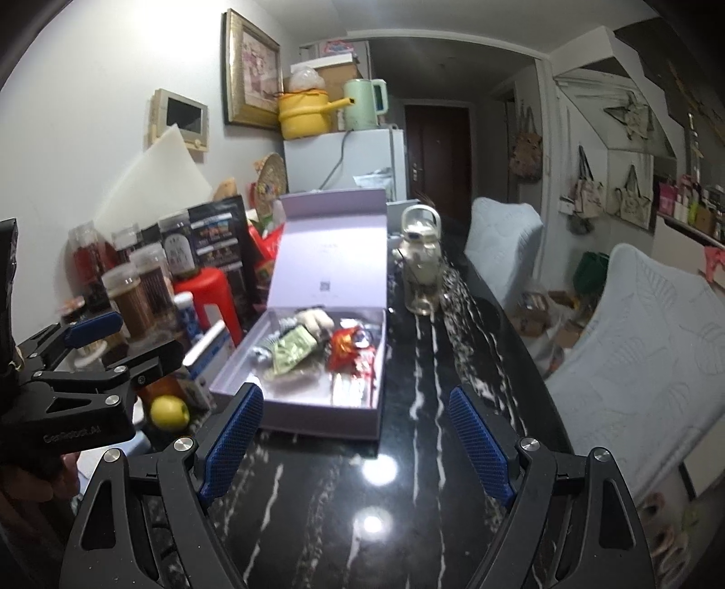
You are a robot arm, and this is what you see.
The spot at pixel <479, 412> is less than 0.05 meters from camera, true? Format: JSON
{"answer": false}
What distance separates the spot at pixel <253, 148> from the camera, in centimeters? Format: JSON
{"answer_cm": 92.5}
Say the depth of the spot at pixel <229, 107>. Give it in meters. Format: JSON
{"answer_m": 0.664}
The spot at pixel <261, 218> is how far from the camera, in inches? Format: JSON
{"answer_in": 29.8}
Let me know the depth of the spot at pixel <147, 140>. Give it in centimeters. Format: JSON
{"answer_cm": 41.8}
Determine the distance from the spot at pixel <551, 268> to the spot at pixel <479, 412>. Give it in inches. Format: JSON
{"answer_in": 88.4}
